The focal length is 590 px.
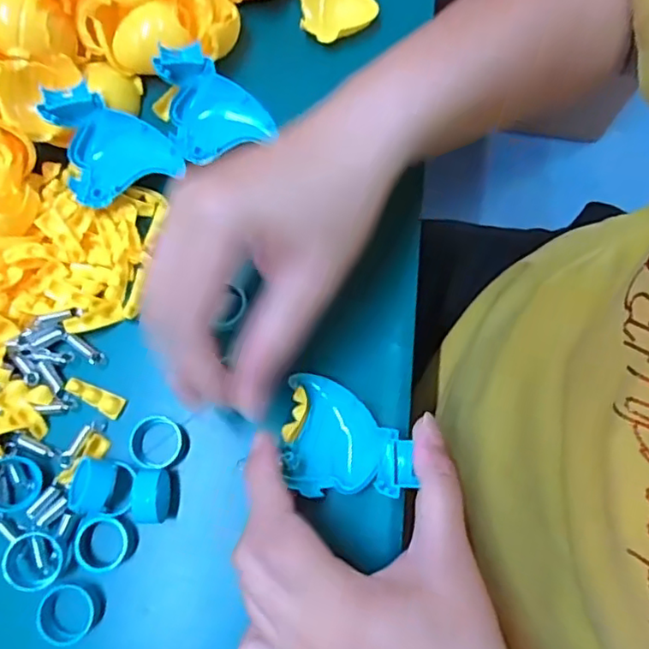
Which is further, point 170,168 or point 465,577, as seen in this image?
point 170,168

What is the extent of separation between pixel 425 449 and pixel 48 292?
20.5 centimetres

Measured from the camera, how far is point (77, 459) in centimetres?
29.2

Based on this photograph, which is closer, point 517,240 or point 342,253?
point 342,253

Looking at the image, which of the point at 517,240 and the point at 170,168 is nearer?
the point at 170,168

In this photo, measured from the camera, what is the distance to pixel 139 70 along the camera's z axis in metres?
0.338

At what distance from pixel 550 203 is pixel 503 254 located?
57.8cm

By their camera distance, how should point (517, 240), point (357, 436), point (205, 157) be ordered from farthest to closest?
point (517, 240) > point (205, 157) > point (357, 436)

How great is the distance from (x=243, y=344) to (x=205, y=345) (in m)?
0.018

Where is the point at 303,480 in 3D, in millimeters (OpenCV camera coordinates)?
(-10, 74, 280)

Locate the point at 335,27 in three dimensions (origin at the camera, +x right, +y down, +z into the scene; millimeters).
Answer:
(6, -174, 345)

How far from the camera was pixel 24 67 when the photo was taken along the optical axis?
0.306 metres

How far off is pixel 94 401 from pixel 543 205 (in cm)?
88.8

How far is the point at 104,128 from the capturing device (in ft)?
1.052

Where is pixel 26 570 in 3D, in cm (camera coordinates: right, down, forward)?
(-14.1, 11.7, 28.0)

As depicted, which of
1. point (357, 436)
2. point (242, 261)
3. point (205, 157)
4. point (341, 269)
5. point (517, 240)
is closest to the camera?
point (242, 261)

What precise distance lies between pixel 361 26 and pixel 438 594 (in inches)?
12.01

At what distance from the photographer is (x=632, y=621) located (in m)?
0.230

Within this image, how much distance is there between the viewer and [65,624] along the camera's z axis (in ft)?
0.916

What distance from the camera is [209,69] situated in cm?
32.9

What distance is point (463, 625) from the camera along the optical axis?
0.231 meters

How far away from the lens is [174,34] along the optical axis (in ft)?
1.080

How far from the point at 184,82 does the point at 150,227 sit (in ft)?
0.278
